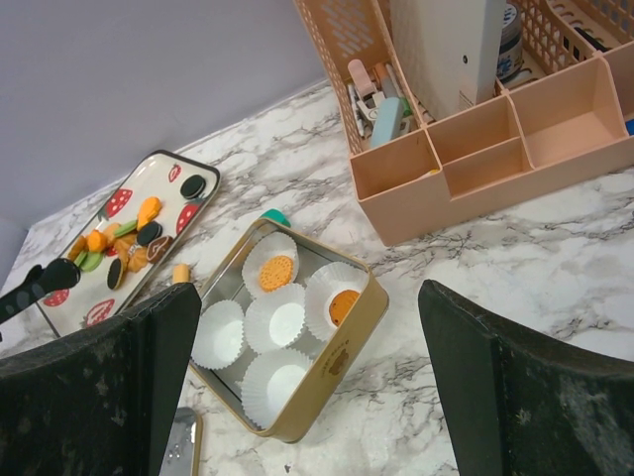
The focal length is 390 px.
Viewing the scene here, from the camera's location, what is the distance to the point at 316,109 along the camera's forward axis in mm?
639

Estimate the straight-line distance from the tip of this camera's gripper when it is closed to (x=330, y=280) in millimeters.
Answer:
284

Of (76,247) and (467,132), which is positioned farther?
(76,247)

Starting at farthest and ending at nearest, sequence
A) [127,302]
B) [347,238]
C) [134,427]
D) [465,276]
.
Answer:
[127,302]
[347,238]
[465,276]
[134,427]

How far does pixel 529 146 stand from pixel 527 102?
4.8 centimetres

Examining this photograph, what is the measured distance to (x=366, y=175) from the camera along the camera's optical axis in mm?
423

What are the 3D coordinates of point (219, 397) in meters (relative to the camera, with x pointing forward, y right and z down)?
(0.368, -0.096, 0.148)

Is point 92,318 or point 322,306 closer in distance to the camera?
point 322,306

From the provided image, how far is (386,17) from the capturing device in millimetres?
548

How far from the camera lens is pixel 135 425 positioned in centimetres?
9.9

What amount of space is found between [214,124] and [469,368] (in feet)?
2.384

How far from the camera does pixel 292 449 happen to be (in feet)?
1.200

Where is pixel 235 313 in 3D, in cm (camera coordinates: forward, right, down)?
(46.1, -10.1, 8.6)

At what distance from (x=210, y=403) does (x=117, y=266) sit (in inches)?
11.82

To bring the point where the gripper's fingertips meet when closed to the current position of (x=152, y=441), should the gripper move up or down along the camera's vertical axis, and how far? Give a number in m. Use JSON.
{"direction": "down", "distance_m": 0.037}

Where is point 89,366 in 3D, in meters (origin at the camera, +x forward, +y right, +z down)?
(0.081, -0.048, 0.026)

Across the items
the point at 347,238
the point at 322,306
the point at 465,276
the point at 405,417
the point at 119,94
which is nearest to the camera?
the point at 405,417

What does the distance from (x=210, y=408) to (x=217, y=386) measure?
4.4cm

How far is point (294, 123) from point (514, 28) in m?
0.338

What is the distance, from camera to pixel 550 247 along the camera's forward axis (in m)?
0.362

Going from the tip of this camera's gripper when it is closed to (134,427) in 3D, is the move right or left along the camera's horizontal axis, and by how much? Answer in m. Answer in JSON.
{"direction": "left", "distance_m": 0.042}

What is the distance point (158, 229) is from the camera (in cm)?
63.0

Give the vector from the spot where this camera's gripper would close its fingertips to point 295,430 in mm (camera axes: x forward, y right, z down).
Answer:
(203, -16, 154)

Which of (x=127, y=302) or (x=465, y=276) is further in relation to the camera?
(x=127, y=302)

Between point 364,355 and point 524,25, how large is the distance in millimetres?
446

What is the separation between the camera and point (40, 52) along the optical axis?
0.597 meters

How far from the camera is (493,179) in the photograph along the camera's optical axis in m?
0.401
